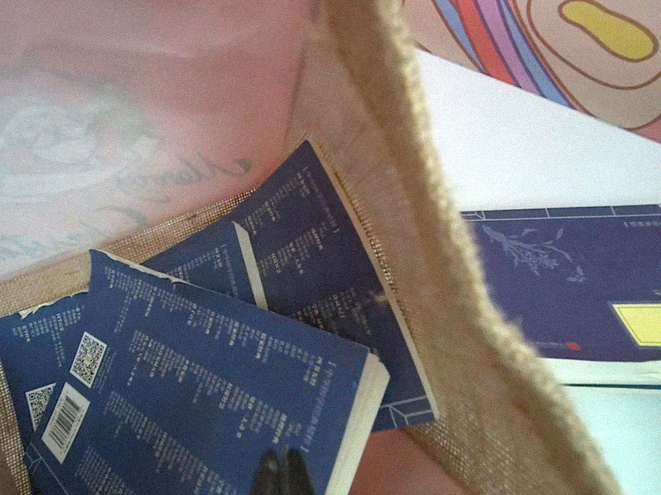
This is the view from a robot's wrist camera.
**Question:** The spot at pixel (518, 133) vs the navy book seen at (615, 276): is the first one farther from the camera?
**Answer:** yes

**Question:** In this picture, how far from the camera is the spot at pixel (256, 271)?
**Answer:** Somewhere near 0.190 m.

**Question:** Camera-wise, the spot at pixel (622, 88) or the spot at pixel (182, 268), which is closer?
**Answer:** The spot at pixel (182, 268), it seems.

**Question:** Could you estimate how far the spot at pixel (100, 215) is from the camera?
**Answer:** The spot at pixel (100, 215) sits about 0.201 m away.

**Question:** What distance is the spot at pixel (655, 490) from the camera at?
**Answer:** The depth is 0.271 m.

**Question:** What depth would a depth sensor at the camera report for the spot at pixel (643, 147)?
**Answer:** I'd say 0.409 m.

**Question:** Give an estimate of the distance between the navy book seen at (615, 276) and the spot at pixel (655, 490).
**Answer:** I get 0.129 m.

